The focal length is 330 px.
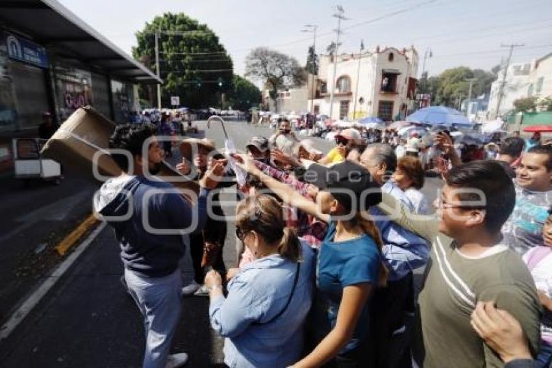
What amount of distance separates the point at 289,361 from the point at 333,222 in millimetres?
800

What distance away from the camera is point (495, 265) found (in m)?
1.26

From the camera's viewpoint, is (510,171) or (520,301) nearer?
(520,301)

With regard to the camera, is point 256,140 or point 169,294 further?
point 256,140

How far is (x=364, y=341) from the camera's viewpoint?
1801mm

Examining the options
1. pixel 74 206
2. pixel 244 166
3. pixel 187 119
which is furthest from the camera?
pixel 187 119

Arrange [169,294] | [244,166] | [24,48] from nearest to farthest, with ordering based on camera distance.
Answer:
[169,294], [244,166], [24,48]

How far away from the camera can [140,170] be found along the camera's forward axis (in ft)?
6.95

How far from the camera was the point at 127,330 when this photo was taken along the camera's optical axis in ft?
10.2

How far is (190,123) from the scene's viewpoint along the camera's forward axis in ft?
90.9

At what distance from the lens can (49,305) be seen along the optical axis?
3490 mm

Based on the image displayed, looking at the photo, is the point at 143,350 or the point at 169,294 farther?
the point at 143,350

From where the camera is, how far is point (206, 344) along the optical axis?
3008 mm

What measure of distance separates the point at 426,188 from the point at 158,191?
32.0 feet

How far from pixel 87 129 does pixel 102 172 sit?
0.35 metres

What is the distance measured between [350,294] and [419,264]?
976mm

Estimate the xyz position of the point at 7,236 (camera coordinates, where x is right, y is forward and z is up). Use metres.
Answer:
(-4.20, 5.14, -0.82)

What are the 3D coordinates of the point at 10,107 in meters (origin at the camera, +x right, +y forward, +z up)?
(-8.01, 9.93, 2.31)

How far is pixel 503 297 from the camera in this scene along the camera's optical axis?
45.9 inches

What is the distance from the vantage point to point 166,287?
2.32 meters

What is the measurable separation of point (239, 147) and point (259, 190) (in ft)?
51.2

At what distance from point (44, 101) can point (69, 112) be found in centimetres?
200

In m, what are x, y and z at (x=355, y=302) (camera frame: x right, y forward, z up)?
(0.37, 1.51, -0.54)
